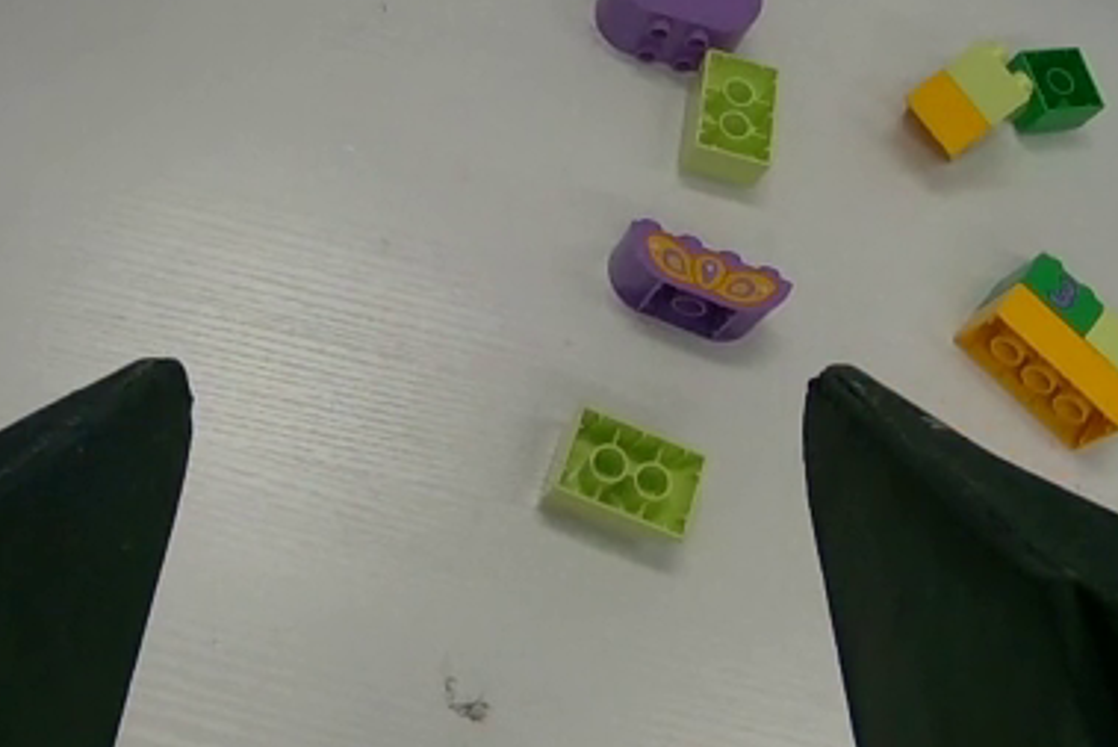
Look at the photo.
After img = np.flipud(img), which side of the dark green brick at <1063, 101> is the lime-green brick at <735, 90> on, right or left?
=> left
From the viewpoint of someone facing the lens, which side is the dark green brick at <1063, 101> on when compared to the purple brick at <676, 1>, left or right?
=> left
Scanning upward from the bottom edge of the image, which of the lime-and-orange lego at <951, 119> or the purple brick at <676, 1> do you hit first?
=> the lime-and-orange lego
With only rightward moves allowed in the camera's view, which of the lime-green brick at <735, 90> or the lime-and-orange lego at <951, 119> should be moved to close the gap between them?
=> the lime-green brick
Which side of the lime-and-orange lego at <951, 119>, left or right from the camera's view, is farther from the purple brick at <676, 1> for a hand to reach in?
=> right
